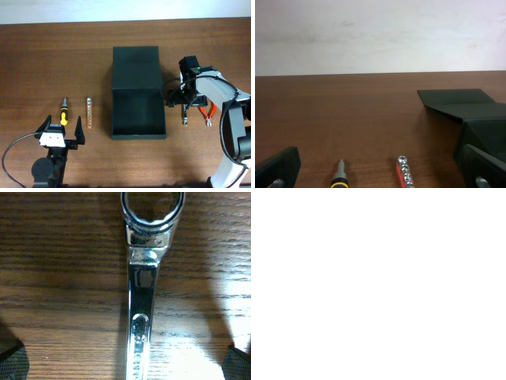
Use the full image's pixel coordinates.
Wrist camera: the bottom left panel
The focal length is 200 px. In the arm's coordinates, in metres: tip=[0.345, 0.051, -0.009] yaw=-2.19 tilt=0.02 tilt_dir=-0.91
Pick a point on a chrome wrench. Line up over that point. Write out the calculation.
Chrome wrench: at (142, 315)
Going straight down, the gripper lands at: (124, 357)
Gap right in the image ≈ 0.008 m
Gap up in the image ≈ 0.025 m
Image right, in the arm's axes = (cos(yaw), sin(yaw)) = (cos(-2.19), sin(-2.19)) = (-0.580, -0.814)
Image up, in the arm's axes = (-sin(yaw), cos(yaw)) = (0.814, -0.580)
Move = gap right × image right + gap up × image up = 0.008 × (-0.580, -0.814) + 0.025 × (0.814, -0.580) = (0.016, -0.021) m
Target = tip + move = (0.345, 0.051) + (0.016, -0.021) = (0.361, 0.030) m
Distance to move = √(0.016² + (-0.021)²) = 0.026 m
Lined up to begin with (within 0.02 m)? 0.026 ≥ 0.02, so no
